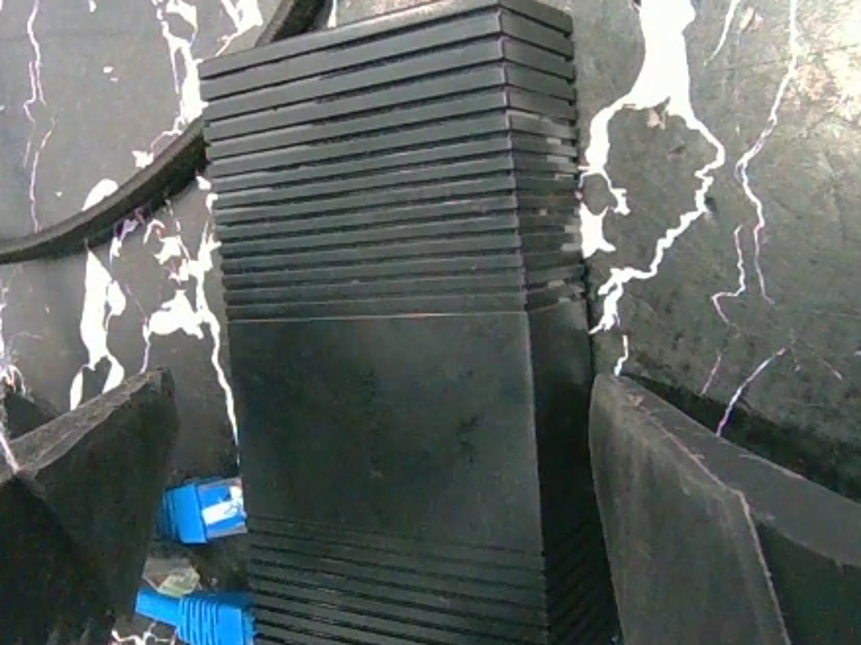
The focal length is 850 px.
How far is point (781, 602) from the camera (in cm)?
7.2
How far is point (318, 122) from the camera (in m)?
0.149
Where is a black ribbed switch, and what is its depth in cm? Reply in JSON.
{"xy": [393, 118], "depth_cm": 14.1}
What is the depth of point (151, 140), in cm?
21.2
